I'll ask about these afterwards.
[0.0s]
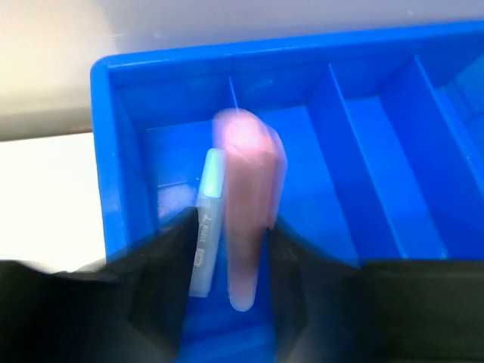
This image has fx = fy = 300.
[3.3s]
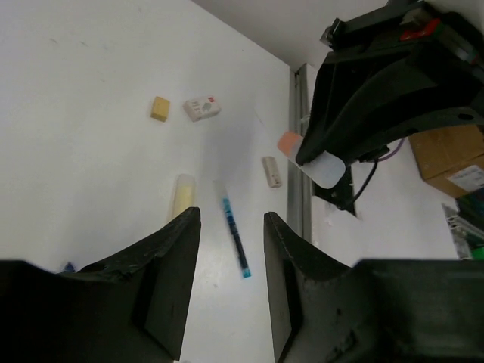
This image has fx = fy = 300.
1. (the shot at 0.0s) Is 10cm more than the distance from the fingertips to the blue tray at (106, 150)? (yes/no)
yes
